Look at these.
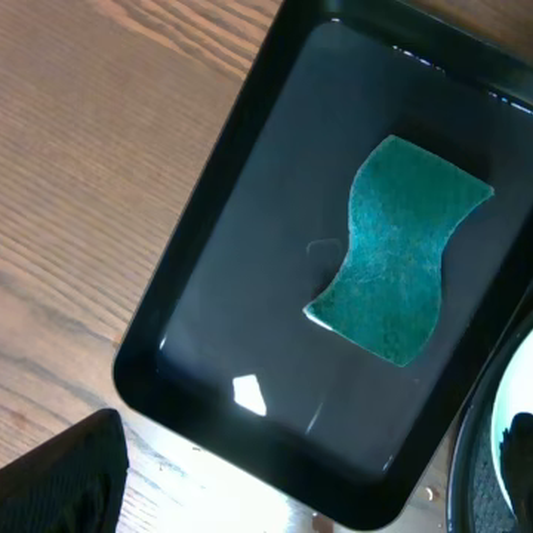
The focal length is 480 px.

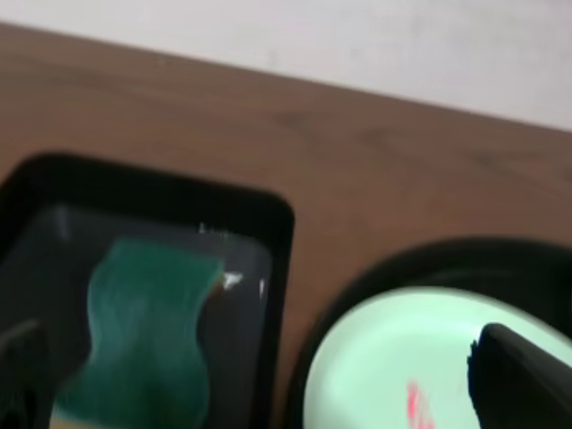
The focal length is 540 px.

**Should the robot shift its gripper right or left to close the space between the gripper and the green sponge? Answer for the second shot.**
left

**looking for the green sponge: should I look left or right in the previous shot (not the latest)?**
right

